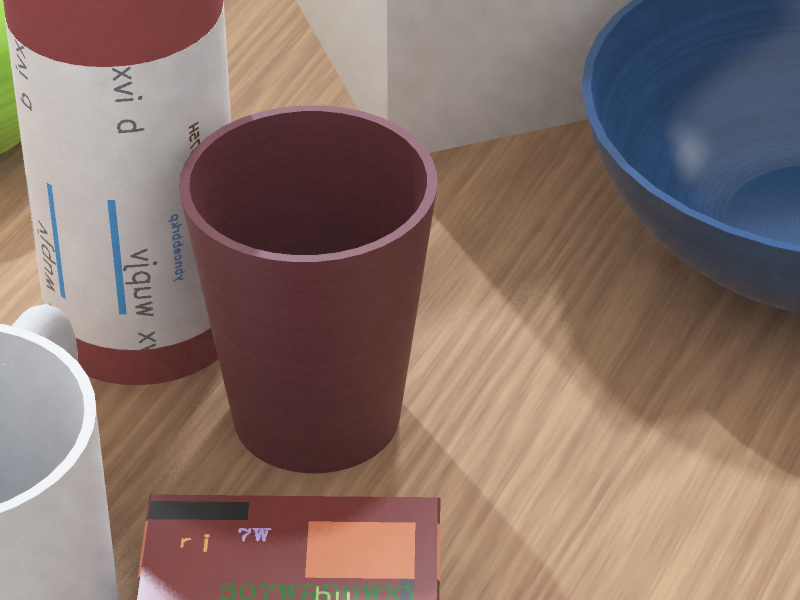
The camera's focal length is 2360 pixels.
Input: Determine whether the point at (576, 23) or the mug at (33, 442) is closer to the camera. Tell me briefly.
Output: The mug at (33, 442) is nearer.
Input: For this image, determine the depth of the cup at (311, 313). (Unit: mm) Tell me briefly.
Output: 668 millimeters from the camera.
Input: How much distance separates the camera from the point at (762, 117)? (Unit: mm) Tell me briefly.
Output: Around 840 millimeters.
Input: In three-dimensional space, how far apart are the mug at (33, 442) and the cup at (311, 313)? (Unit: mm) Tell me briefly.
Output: Approximately 87 millimeters.
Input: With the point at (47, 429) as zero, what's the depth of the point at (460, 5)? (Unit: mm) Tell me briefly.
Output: 148 millimeters farther.
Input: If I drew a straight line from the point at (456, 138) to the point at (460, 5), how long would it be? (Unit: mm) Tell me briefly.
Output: ~56 millimeters
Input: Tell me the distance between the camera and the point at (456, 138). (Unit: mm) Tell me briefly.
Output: Roughly 845 millimeters.
